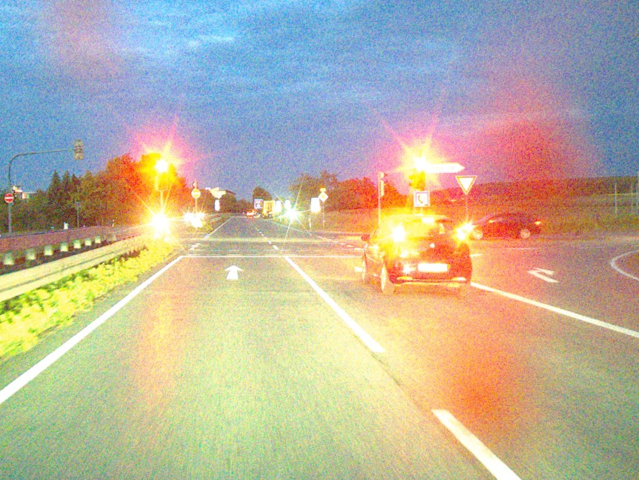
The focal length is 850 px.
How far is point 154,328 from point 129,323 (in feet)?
2.30

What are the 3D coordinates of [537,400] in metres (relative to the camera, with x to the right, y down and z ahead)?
(1.78, 1.25, 7.18)

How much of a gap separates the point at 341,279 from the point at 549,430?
13.5 m

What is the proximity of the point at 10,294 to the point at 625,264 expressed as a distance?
19.6m

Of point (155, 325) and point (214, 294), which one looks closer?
point (155, 325)

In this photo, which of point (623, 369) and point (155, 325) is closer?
point (623, 369)

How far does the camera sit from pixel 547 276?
69.1 feet

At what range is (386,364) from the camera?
8.72 m

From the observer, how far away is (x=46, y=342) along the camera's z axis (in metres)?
9.80

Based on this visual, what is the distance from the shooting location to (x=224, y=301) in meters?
14.6

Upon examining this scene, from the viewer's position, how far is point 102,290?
594 inches

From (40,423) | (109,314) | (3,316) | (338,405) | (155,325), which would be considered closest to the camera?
(40,423)

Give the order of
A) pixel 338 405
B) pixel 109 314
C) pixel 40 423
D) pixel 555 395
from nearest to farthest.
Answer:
1. pixel 40 423
2. pixel 338 405
3. pixel 555 395
4. pixel 109 314

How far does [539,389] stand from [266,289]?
9.51m

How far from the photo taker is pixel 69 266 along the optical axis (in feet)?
47.5

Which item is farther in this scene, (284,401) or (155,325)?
(155,325)

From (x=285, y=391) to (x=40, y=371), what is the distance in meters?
2.46

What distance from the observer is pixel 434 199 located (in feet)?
116

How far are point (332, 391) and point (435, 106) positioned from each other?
28.7m

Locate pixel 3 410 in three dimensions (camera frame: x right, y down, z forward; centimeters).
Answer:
(-242, 125, 640)

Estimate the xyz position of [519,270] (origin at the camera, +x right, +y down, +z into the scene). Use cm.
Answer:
(528, 78, 2296)

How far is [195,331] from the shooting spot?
1084 cm

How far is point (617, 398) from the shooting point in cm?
727
